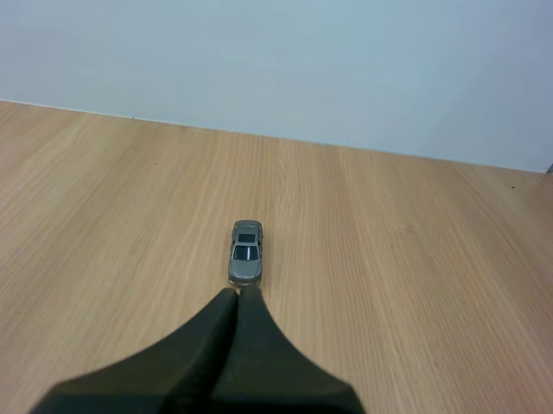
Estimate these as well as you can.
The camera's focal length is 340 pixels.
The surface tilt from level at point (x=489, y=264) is 0 degrees.
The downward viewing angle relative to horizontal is 39 degrees.
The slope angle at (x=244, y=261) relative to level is 17 degrees.
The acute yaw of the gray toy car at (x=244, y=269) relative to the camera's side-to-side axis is 87 degrees.
